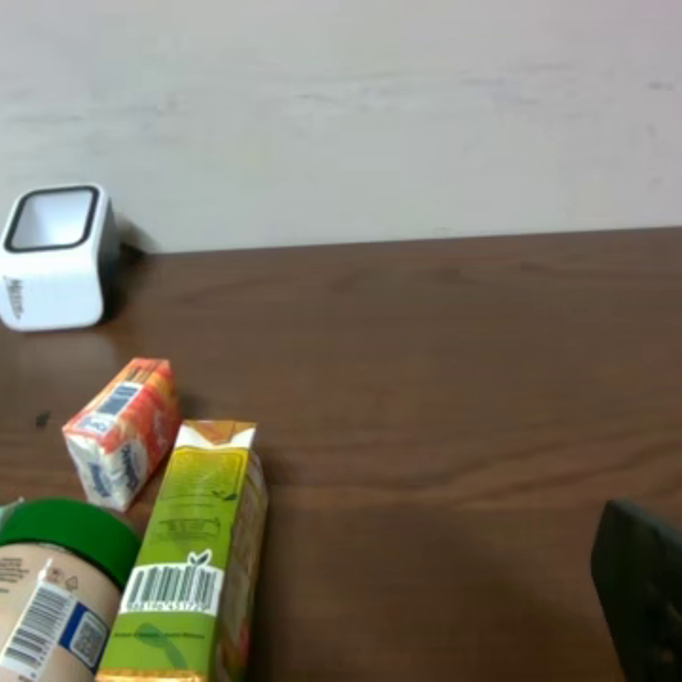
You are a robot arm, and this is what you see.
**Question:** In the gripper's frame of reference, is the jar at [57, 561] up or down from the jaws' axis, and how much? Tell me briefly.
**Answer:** Move 96 mm down.

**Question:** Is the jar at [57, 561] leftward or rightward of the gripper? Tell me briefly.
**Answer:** Going by the photo, left.

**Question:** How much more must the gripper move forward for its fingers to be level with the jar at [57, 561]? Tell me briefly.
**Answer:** Estimated 98 mm.

